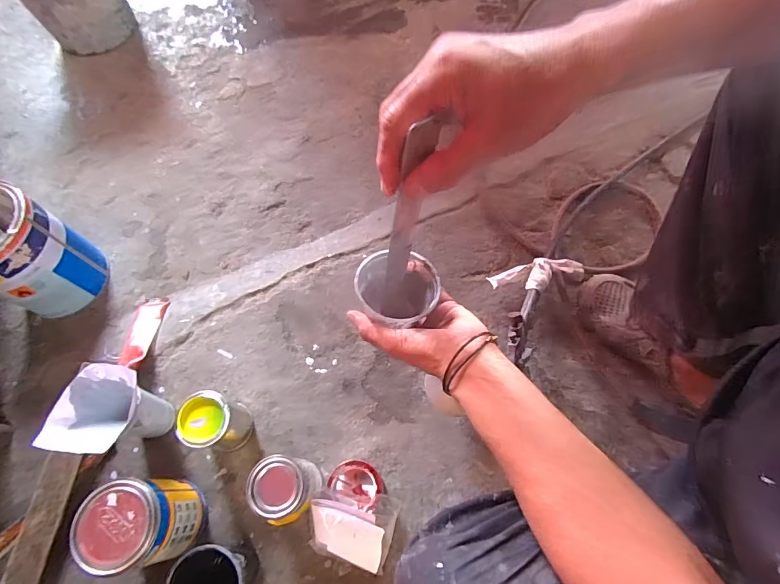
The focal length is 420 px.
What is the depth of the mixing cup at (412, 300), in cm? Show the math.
Endpoints: (353, 288), (441, 288)
Real size: about 9.7 cm
Size in pixels = 441 - 353 = 88 px
Depth = focal length * real size / size in pixels = 420 * 9.7 / 88 = 46.3 cm
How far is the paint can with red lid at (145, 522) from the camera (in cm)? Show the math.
Endpoints: (68, 541), (205, 503)
Real size: about 18.8 cm
Size in pixels = sqrt((205 - 68)^2 + (541 - 503)^2) = 142 px
Depth = focal length * real size / size in pixels = 420 * 18.8 / 142 = 55.6 cm
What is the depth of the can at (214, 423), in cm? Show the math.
Endpoints: (176, 419), (253, 420)
Real size: about 11.5 cm
Size in pixels = sqrt((253 - 176)^2 + (420 - 419)^2) = 77 px
Depth = focal length * real size / size in pixels = 420 * 11.5 / 77 = 62.7 cm
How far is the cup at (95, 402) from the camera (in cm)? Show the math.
Endpoints: (44, 422), (175, 421)
Real size: about 19.3 cm
Size in pixels = sqrt((175 - 44)^2 + (422 - 421)^2) = 131 px
Depth = focal length * real size / size in pixels = 420 * 19.3 / 131 = 61.9 cm
